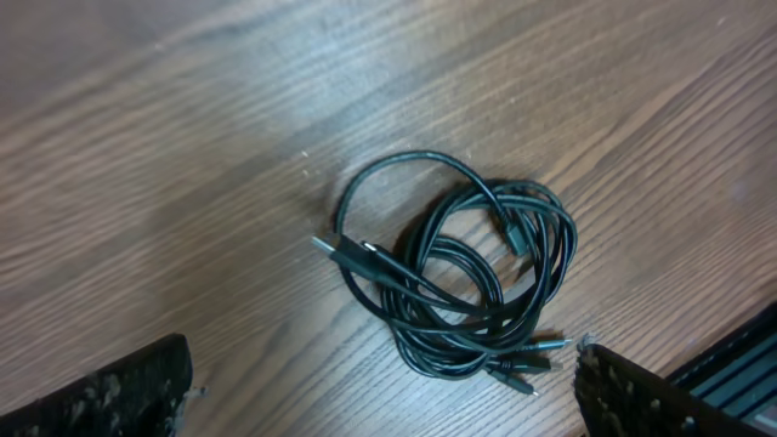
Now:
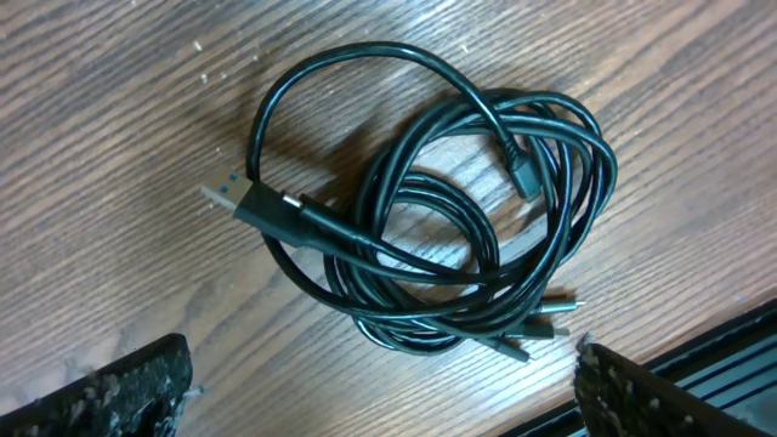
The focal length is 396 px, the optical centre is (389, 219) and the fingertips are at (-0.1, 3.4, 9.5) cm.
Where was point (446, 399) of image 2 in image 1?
out of view
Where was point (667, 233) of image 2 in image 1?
[623, 283]
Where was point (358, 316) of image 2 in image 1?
[407, 330]
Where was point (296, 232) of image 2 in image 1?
[371, 269]
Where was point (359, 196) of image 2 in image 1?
[406, 249]
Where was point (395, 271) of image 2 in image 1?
[433, 300]
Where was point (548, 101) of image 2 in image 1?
[525, 186]
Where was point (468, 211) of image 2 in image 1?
[478, 264]
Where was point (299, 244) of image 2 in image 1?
[371, 277]
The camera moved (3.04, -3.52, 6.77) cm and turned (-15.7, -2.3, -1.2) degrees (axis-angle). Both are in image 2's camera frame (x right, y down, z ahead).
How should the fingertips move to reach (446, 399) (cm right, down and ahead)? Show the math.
In image 1: out of view, so can't triangulate
Depth ≈ 24.4 cm
Right of the camera = (x - centre x) × depth / focal length = (446 - 389) × 24.4 / 396 = 3.5 cm
Down from the camera = (y - centre y) × depth / focal length = (399 - 219) × 24.4 / 396 = 11.1 cm
Offset = (right, down, depth) - fingertips = (3.5, 11.1, 24.4) - (-0.1, 3.4, 9.5) = (3.6, 7.7, 14.9) cm
Would the fingertips close on that exact spot? no
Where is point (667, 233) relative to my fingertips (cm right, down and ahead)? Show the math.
In image 1: (623, 283)
Lens distortion: small
Without the rotation = (623, 283) rotated by (15.7, 2.3, 1.2) degrees = (643, 179)
Disparity in y = 179 - 233 = -54 px
Pixels from centre = 179 - 219 = -40 px
Depth = (focal length × move down - pixels from centre × move ahead) / disparity = (396 × (-3.52) - (-40) × 6.77) / (-54) = (-1393.92 - (-270.8)) / (-54) = -1123.12 / (-54) = 20.8 cm
Right of the camera ≈ 14.8 cm
Down from the camera ≈ 0.8 cm
Offset = (right, down, depth) - fingertips = (14.8, 0.8, 20.8) - (-0.1, 3.4, 9.5) = (14.9, -2.6, 11.3) cm
Would the fingertips close on that exact spot? no
